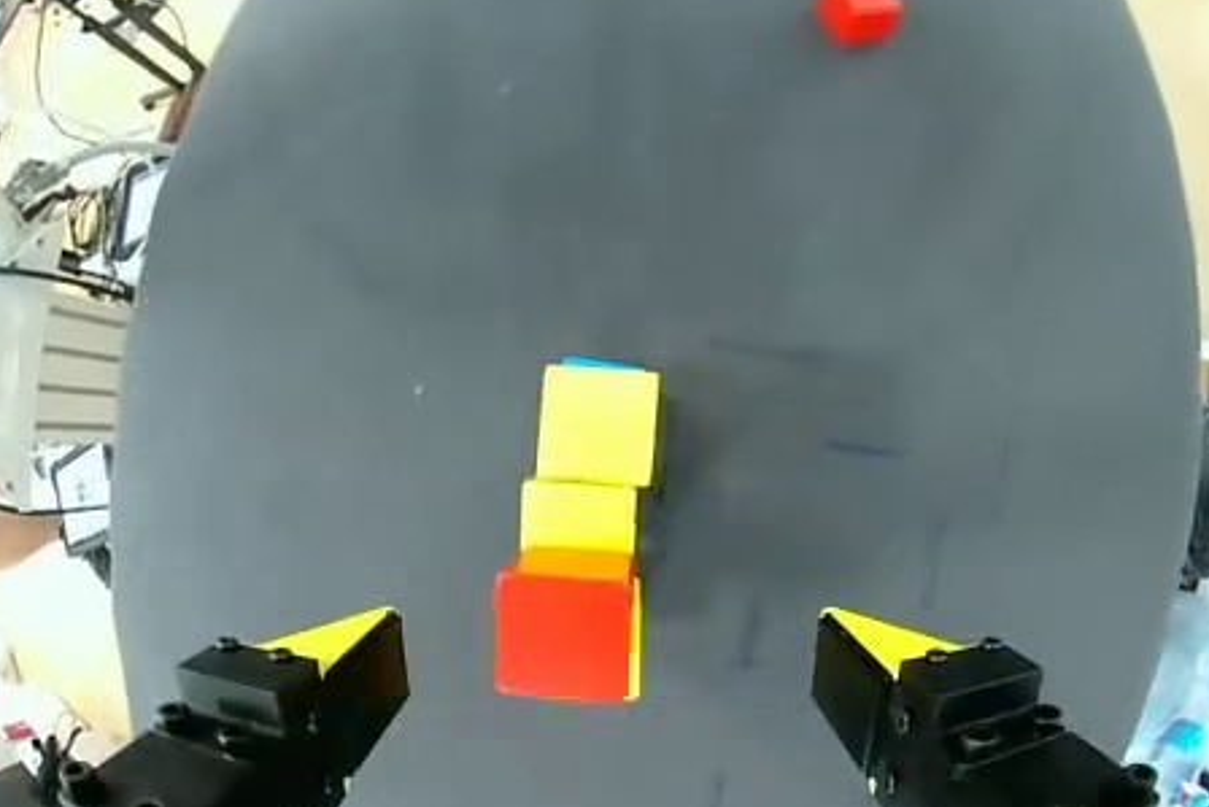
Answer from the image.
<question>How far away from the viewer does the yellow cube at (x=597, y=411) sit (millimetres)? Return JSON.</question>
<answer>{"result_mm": 150}</answer>
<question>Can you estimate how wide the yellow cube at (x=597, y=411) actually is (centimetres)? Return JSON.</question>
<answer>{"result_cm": 3.1}</answer>
